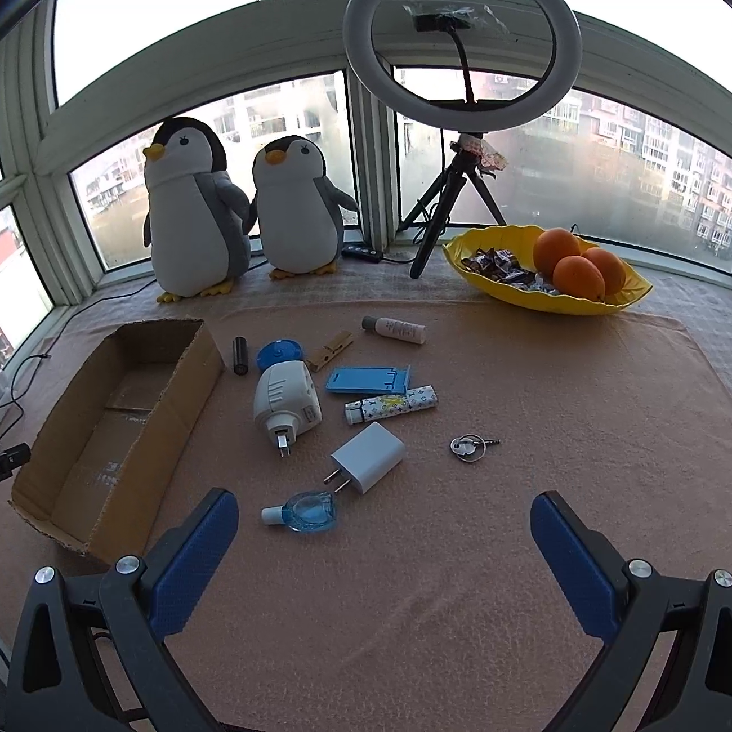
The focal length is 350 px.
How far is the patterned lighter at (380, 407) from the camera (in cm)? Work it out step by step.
Actual span ≈ 8.3 cm
Endpoints: (345, 415), (436, 395)
Span in pixels = √((436 − 345)² + (415 − 395)²) = 93 px
Distance from the camera = focal length × actual span ÷ span in pixels = 350 × 8.3 ÷ 93 = 31.2 cm
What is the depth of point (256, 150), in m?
0.447
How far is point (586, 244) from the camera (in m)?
0.427
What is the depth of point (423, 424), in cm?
30.2
